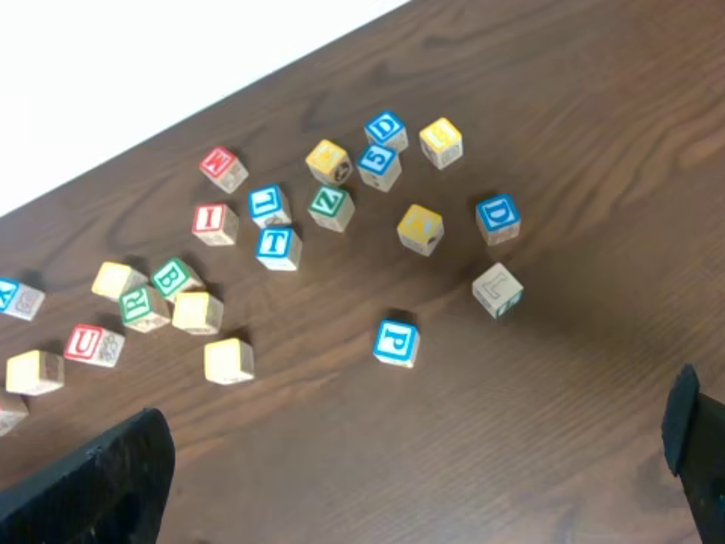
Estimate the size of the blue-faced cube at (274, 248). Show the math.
Real span ≈ 3.9 cm
Endpoints: (257, 248), (301, 248)
Span in pixels = 301 − 257 = 44 px
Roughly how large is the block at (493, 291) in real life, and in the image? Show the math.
Real span ≈ 3.5 cm
Endpoints: (481, 302), (514, 276)
Span in pixels = √((514 − 481)² + (302 − 276)²) = 42 px
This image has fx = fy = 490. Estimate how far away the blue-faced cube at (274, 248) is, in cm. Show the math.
Depth = focal length × real span / span in pixels = 490 × 3.9 / 44 = 43.4 cm
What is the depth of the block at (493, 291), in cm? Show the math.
Depth = focal length × real span / span in pixels = 490 × 3.5 / 42 = 40.8 cm
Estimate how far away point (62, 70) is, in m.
0.446
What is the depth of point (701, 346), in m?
0.392
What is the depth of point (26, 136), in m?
0.479
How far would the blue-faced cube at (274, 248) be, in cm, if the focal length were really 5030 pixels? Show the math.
Depth = focal length × real span / span in pixels = 5030 × 3.9 / 44 = 445.8 cm
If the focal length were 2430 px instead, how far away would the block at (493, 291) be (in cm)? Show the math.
Depth = focal length × real span / span in pixels = 2430 × 3.5 / 42 = 202.5 cm
